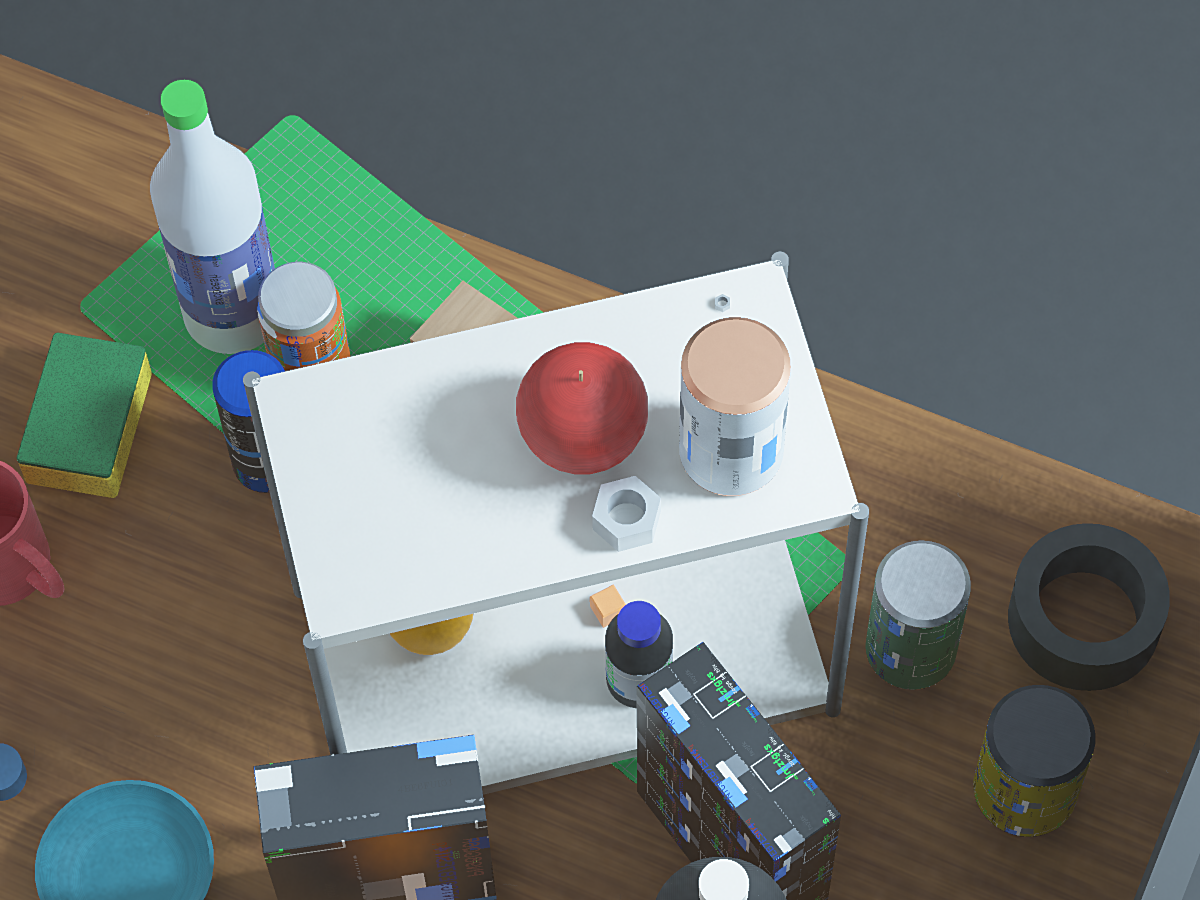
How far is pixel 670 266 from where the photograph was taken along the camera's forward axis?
323.2 centimetres

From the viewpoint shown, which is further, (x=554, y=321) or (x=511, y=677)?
(x=511, y=677)

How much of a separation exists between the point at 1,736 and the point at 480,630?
0.352 m

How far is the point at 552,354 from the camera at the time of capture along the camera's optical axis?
2.034 metres

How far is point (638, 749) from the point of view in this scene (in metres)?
2.254

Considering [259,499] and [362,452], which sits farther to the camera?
[259,499]

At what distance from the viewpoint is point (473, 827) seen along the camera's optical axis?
212.6cm

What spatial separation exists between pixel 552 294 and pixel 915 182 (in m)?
0.847

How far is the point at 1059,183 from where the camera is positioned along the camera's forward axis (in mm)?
3268

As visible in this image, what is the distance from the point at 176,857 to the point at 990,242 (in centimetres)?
125.2

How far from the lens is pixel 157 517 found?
7.990 feet

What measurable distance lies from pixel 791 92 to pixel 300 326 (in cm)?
107.3

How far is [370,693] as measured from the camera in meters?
2.353

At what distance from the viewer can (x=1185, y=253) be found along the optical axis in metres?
3.231

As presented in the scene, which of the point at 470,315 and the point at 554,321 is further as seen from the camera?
the point at 470,315

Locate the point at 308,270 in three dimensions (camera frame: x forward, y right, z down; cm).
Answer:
(238.5, -21.2, -13.0)

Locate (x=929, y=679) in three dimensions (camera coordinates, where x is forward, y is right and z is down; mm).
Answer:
(2349, 236, 164)
